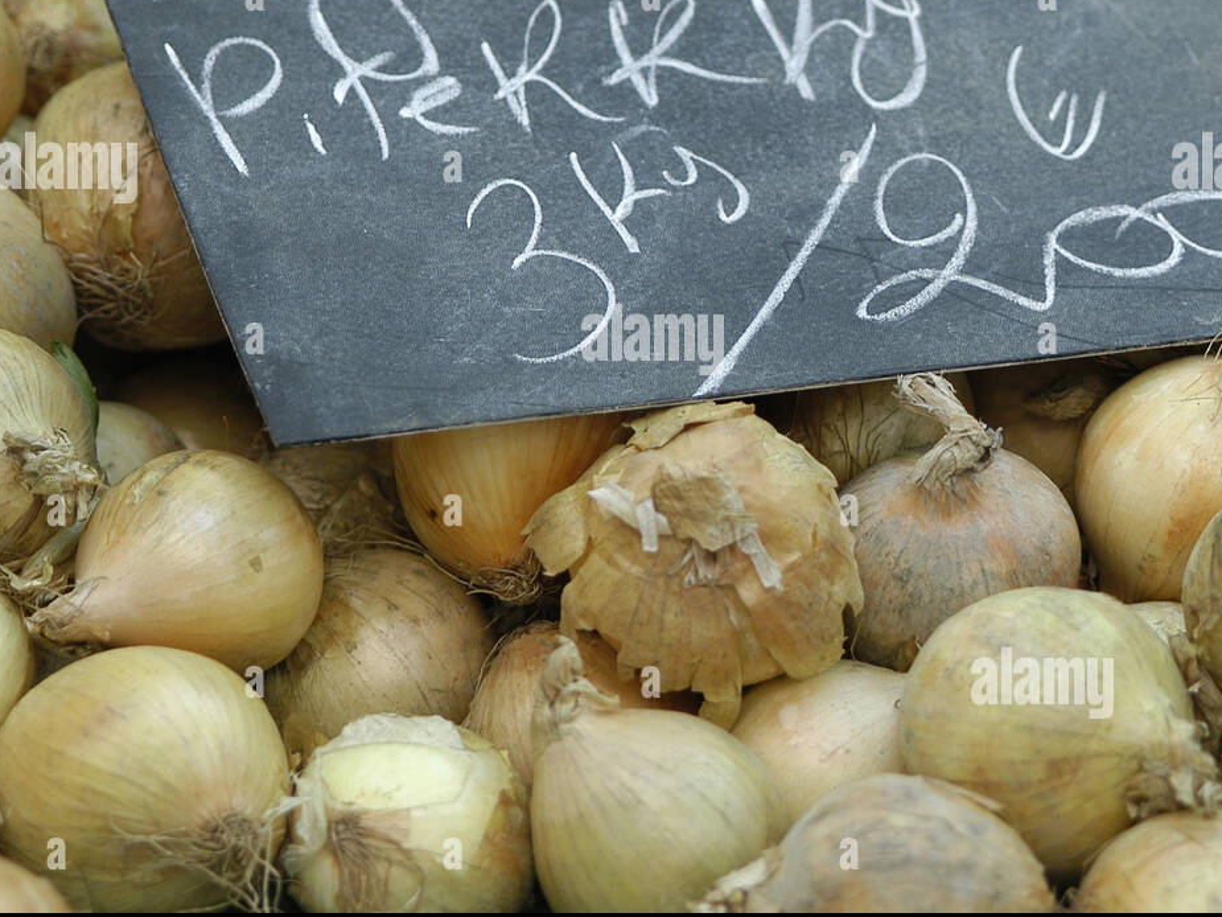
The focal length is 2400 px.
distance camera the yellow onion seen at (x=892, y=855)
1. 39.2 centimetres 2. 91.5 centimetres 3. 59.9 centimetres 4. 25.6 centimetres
3. 59.9 centimetres
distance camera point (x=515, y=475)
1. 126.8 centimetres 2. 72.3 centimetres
2. 72.3 centimetres
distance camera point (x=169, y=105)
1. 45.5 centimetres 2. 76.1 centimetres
2. 76.1 centimetres
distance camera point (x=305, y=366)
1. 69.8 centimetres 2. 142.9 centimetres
1. 69.8 centimetres
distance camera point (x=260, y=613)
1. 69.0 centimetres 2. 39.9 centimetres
1. 69.0 centimetres
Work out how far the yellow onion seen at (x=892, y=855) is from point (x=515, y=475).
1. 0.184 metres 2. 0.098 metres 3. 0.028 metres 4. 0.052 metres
1. 0.184 metres
